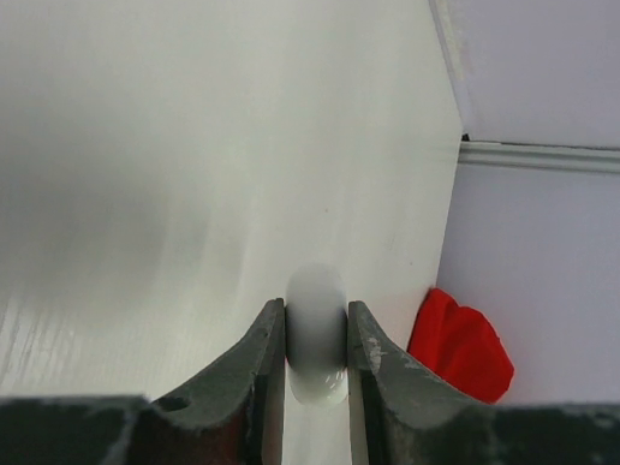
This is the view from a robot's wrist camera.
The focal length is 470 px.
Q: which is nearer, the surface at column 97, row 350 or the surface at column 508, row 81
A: surface at column 97, row 350
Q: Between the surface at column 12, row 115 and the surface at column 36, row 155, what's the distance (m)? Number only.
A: 0.011
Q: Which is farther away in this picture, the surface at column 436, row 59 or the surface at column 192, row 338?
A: surface at column 436, row 59
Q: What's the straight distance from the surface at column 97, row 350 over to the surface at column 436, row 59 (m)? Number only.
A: 0.481
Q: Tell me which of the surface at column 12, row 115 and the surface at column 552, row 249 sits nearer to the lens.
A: surface at column 12, row 115
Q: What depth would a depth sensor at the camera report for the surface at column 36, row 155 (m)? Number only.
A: 0.128
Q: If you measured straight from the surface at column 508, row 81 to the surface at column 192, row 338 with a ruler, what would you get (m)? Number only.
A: 0.532
